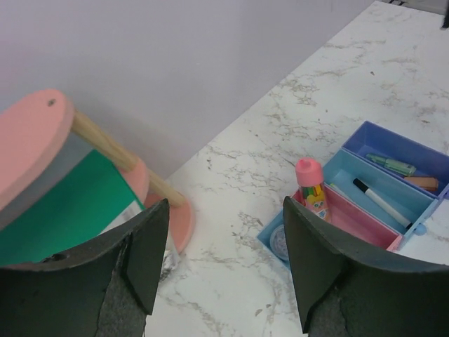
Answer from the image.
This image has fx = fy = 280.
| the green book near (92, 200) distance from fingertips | 402 mm |
